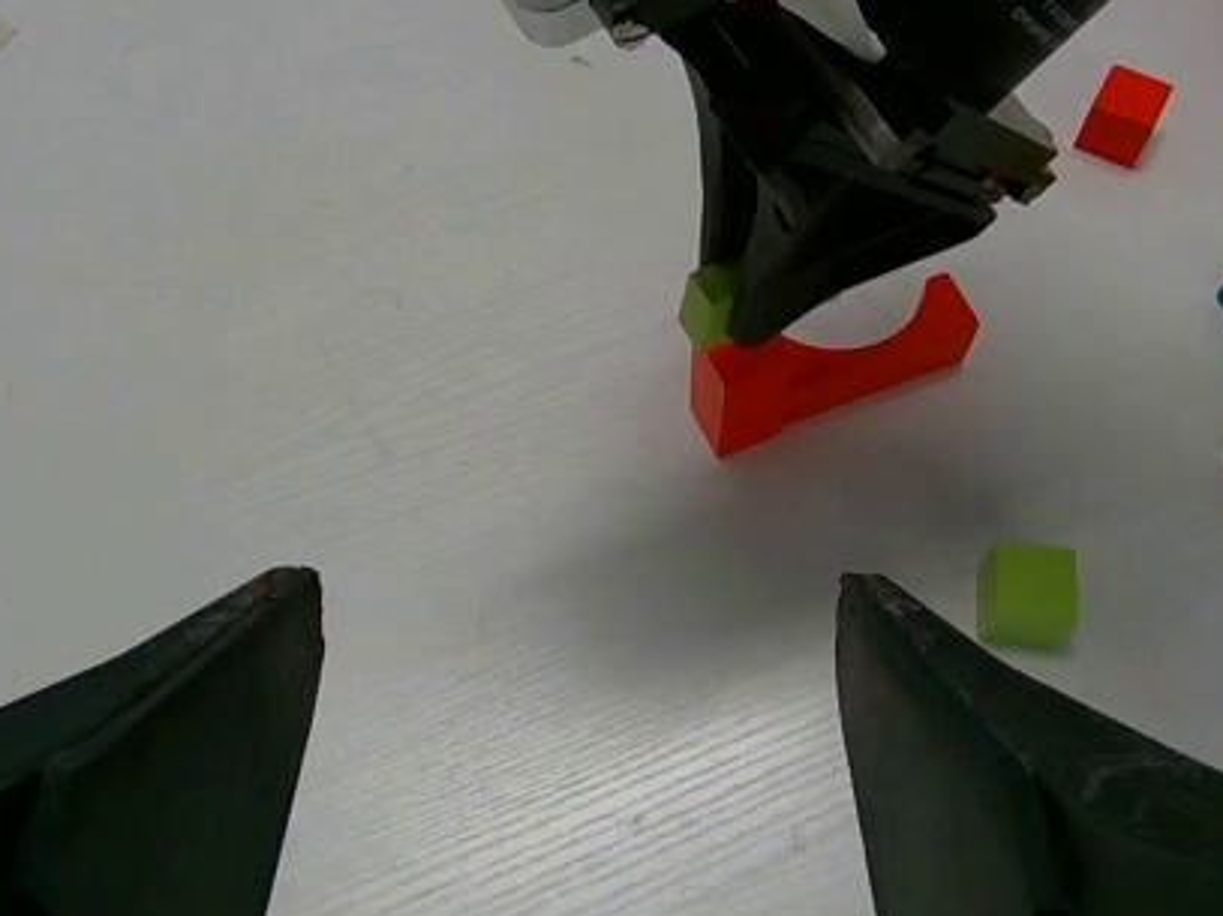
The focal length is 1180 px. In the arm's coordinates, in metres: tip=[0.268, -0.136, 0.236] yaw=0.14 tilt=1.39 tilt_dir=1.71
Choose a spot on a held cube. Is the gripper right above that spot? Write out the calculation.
Held cube: at (707, 301)
Spot straight below the gripper: (594, 893)
Gap right in the picture ≈ 0.032 m
Gap up in the picture ≈ 0.145 m
Picture right, in the arm's axes = (cos(yaw), sin(yaw)) = (cos(0.14), sin(0.14)) = (0.990, 0.140)
Picture up, in the arm's axes = (-sin(yaw), cos(yaw)) = (-0.140, 0.990)
Move = gap right × picture right + gap up × picture up = 0.032 × (0.990, 0.140) + 0.145 × (-0.140, 0.990) = (0.011, 0.148) m
Goal = tip + move = (0.268, -0.136) + (0.011, 0.148) = (0.279, 0.012) m
Distance to move = √(0.011² + 0.148²) = 0.148 m
Lined up (within 0.02 m)? 0.148 ≥ 0.02, so no
